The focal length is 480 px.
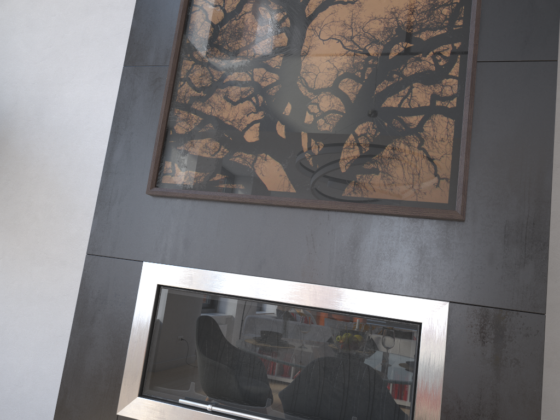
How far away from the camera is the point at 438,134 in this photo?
1.46 m

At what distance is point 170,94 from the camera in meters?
1.76

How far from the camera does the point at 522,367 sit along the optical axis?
1.30 m

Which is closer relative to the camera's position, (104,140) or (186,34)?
(186,34)

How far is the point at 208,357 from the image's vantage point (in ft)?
5.14

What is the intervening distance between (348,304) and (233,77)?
87cm

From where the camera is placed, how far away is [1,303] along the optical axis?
87.8 inches

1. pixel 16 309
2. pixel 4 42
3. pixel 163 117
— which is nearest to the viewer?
pixel 163 117

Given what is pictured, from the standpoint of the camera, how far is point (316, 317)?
4.89 feet

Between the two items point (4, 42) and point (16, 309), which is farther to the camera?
point (4, 42)

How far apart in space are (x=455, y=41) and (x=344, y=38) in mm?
351

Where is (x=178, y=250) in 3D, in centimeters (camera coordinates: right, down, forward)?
(-35, 14, 166)

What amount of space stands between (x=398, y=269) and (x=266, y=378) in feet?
1.73

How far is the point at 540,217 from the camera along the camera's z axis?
4.44ft

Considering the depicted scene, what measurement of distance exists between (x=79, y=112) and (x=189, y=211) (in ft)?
3.33

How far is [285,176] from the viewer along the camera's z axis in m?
1.58

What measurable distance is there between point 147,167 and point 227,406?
87 cm

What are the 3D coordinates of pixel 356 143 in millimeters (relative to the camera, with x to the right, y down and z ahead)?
(242, -211, 1531)

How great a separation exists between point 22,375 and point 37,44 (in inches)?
63.4

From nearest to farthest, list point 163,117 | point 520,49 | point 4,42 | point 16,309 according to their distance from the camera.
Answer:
point 520,49, point 163,117, point 16,309, point 4,42

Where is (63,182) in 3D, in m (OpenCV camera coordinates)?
(-1.01, -0.13, 2.26)

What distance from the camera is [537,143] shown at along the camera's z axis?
139cm

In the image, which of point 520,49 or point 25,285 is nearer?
point 520,49
